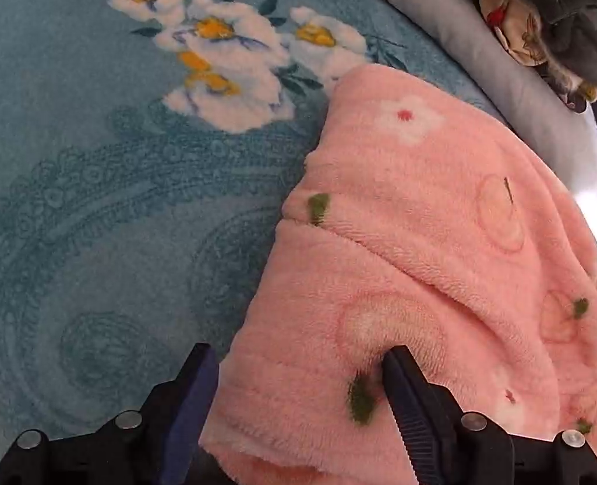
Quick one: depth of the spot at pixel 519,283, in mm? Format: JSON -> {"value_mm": 151}
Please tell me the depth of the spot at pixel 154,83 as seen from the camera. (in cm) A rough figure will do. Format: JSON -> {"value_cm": 18}
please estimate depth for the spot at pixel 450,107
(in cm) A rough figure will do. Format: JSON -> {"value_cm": 18}
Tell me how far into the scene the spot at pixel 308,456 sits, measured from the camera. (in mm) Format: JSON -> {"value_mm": 107}
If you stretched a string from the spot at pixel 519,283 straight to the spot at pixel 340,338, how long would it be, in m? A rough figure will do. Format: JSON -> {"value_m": 0.10}
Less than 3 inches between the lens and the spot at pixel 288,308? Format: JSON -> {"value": false}
